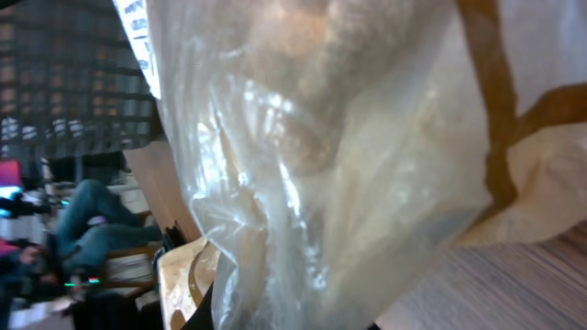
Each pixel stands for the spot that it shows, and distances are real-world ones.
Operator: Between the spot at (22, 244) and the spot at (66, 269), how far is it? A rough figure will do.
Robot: 1.1 meters
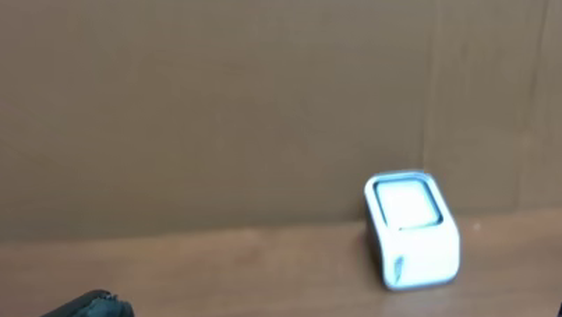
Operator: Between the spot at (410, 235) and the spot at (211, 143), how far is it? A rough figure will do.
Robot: 0.3 meters
